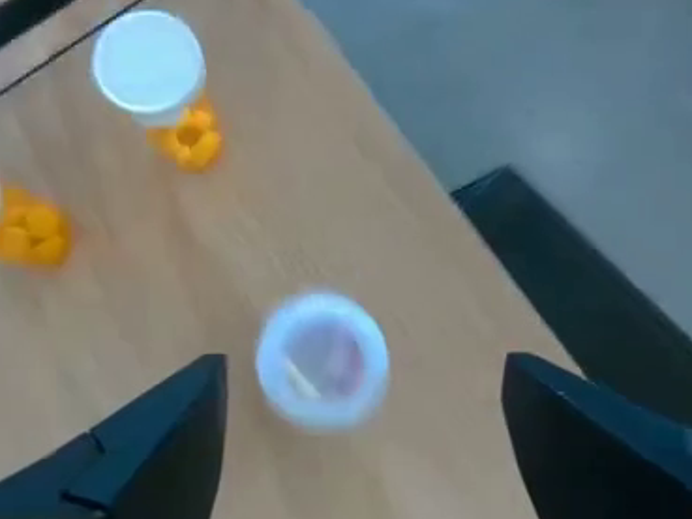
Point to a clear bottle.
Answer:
[325, 356]

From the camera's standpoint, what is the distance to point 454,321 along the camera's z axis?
0.213 meters

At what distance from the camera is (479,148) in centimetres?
123.9

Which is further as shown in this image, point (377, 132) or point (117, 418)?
point (377, 132)

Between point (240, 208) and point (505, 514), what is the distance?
13.7 cm

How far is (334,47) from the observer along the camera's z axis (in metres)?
0.225

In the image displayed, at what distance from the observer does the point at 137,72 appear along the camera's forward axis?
0.503ft

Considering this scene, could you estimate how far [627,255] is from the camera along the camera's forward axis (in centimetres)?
122.4

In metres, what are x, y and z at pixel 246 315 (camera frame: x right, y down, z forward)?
(-0.034, 0.019, 0.209)

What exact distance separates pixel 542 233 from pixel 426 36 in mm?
665

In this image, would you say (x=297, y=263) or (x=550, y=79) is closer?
(x=297, y=263)

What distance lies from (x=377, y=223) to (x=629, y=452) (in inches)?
5.87

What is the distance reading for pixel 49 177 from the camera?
211mm

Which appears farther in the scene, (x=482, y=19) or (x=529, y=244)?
(x=482, y=19)

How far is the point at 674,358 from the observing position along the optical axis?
0.729 m

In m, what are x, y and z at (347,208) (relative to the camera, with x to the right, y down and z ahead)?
(0.001, -0.017, 0.216)

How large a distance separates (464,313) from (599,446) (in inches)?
5.30

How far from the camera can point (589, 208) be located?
123.4cm
